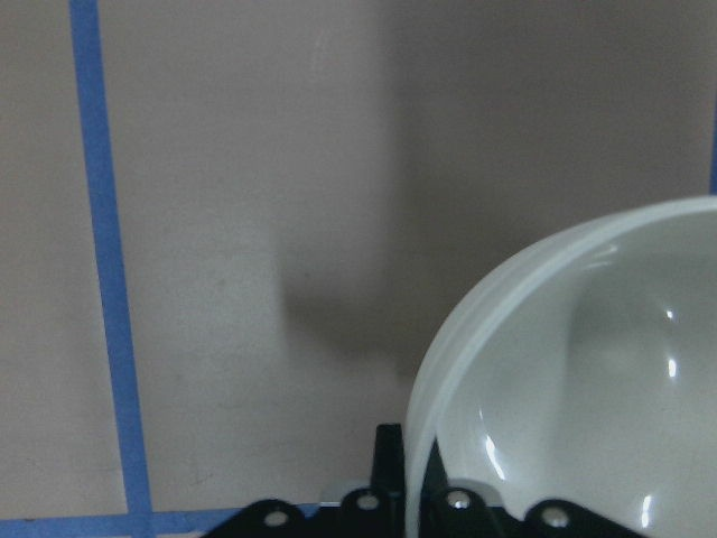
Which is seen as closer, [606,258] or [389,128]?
[606,258]

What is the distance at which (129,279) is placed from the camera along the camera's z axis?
21.3 centimetres

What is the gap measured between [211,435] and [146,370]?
0.039 meters

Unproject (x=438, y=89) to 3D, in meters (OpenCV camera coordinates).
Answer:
(0.028, -0.069, 0.204)

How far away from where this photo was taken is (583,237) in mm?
165

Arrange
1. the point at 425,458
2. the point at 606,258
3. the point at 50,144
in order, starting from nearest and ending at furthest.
the point at 425,458, the point at 606,258, the point at 50,144

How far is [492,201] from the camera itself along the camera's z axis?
21.3cm

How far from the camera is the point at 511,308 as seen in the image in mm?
161

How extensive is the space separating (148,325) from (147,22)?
118mm

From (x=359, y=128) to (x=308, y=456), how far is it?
0.465 feet

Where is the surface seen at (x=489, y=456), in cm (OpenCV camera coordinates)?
(4.5, 7.0, 19.4)

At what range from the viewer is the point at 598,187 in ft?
0.701

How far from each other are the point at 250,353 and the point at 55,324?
0.080 metres

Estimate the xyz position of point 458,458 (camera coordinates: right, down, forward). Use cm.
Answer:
(3.3, 6.9, 18.8)

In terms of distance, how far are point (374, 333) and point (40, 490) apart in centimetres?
16.1

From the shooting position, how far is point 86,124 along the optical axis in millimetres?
201

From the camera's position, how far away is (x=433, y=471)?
5.05 inches

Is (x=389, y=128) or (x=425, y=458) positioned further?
(x=389, y=128)

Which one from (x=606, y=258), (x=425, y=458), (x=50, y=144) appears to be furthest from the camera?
(x=50, y=144)

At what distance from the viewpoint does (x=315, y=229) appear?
212mm

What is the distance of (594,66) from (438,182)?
2.96 inches

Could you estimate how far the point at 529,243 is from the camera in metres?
0.216

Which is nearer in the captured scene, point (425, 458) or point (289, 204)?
point (425, 458)
